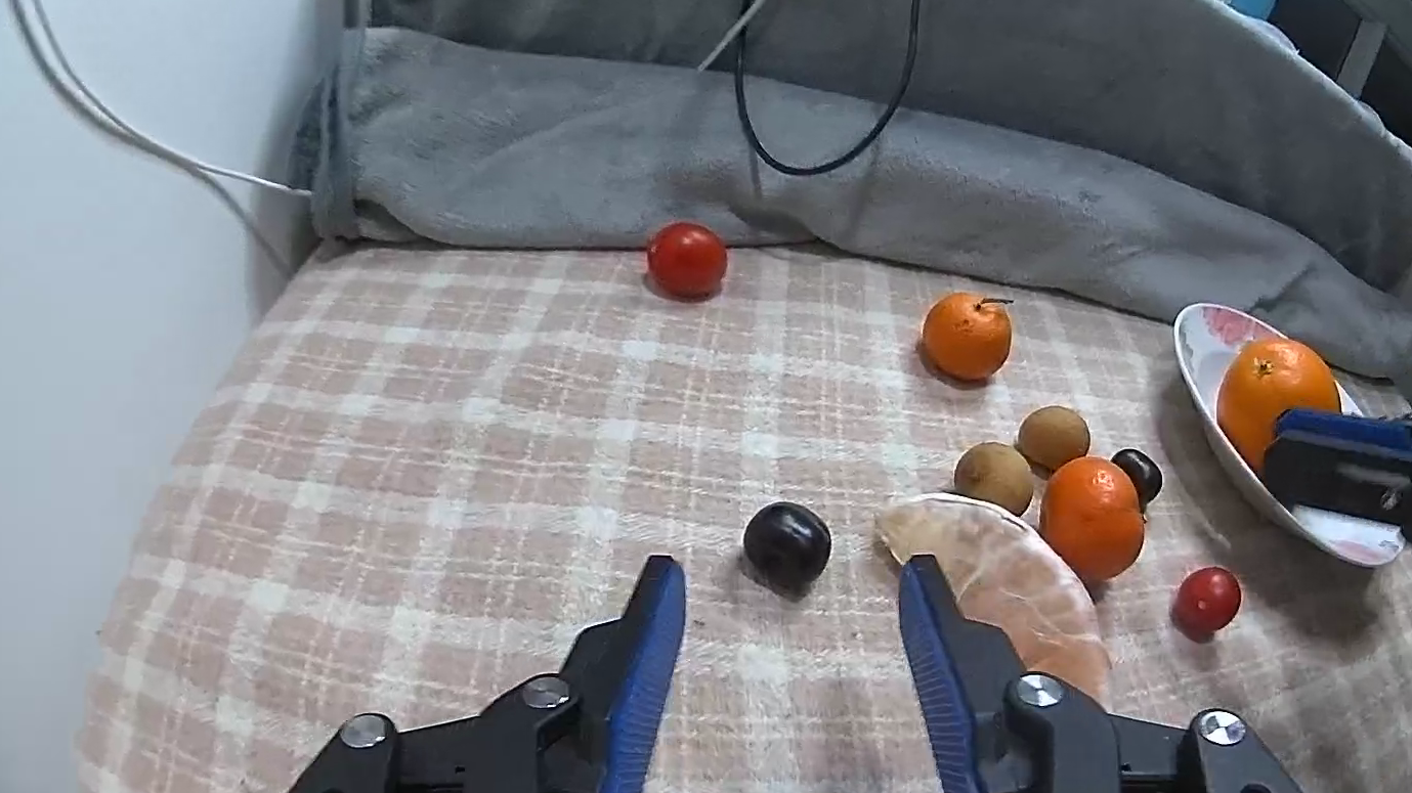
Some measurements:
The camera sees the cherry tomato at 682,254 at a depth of 0.246 m.
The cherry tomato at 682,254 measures 0.032 m across.
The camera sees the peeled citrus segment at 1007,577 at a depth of 0.171 m.
